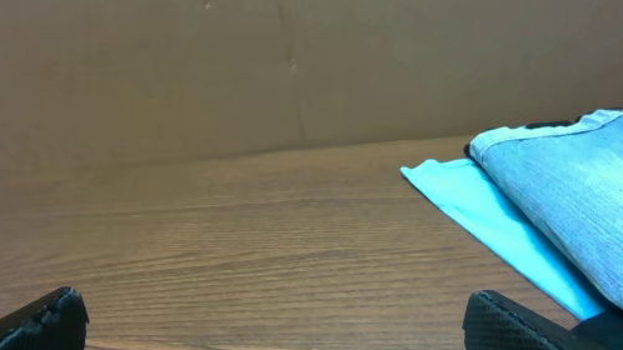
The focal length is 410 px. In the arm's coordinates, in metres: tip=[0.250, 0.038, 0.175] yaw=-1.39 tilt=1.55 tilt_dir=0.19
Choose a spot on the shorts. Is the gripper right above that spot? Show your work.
Shorts: at (602, 200)
Where the gripper would land: below the image
Error right in the image ≈ 0.231 m
Error up in the image ≈ 0.199 m
Image right, in the arm's axes = (cos(yaw), sin(yaw)) = (cos(-1.39), sin(-1.39)) = (0.180, -0.984)
Image up, in the arm's axes = (-sin(yaw), cos(yaw)) = (0.984, 0.180)
Move = error right * image right + error up * image up = 0.231 * (0.180, -0.984) + 0.199 * (0.984, 0.180) = (0.237, -0.191) m
New position = tip + move = (0.250, 0.038) + (0.237, -0.191) = (0.487, -0.153) m
Distance to move = sqrt(0.237^2 + (-0.191)^2) = 0.304 m
Lined up (within 0.02 m)? 0.304 >= 0.02, so no
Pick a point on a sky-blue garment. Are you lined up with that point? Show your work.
Sky-blue garment: at (492, 226)
Where the gripper would land: below the image
Error right in the image ≈ 0.176 m
Error up in the image ≈ 0.253 m
Image right, in the arm's axes = (cos(yaw), sin(yaw)) = (cos(-1.39), sin(-1.39)) = (0.180, -0.984)
Image up, in the arm's axes = (-sin(yaw), cos(yaw)) = (0.984, 0.180)
Move = error right * image right + error up * image up = 0.176 * (0.180, -0.984) + 0.253 * (0.984, 0.180) = (0.281, -0.128) m
New position = tip + move = (0.250, 0.038) + (0.281, -0.128) = (0.531, -0.090) m
Distance to move = sqrt(0.281^2 + (-0.128)^2) = 0.309 m
Lined up (within 0.02 m)? 0.309 >= 0.02, so no
